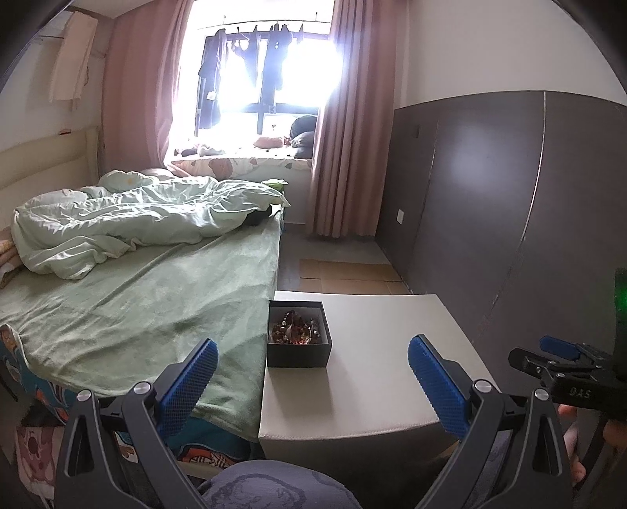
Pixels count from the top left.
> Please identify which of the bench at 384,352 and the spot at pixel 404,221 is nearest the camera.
bench at 384,352
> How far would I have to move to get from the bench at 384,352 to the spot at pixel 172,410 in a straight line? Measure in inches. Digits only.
16.8
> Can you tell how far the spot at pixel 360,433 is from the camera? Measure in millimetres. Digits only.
278
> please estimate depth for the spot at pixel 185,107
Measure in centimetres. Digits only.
192.7
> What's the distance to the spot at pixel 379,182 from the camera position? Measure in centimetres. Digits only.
181.2
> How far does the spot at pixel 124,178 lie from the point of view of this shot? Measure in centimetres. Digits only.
108.4
